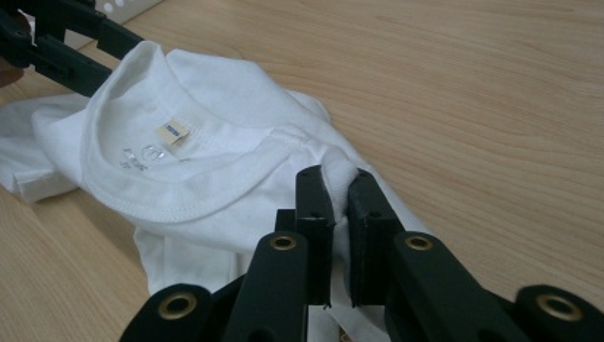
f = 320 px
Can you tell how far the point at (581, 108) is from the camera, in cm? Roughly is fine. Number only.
19
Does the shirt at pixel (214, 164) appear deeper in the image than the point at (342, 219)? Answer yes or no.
yes
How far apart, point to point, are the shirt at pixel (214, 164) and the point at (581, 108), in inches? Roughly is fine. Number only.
8
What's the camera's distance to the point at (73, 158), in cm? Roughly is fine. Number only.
17
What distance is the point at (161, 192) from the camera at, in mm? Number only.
140
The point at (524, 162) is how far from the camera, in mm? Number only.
172
